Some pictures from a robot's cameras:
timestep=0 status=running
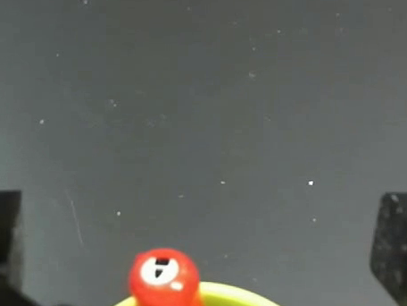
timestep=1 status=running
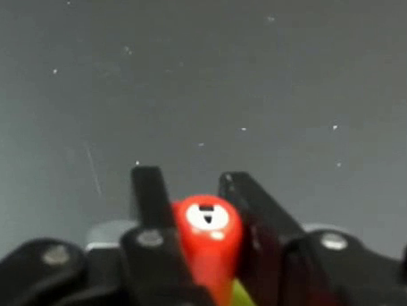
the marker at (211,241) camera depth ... 0.15 m.
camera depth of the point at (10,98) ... 0.28 m.
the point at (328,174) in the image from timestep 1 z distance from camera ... 0.29 m.
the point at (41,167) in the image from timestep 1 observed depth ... 0.27 m.
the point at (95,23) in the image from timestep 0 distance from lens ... 0.32 m.
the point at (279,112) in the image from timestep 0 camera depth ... 0.32 m.
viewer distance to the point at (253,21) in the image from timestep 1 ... 0.31 m.
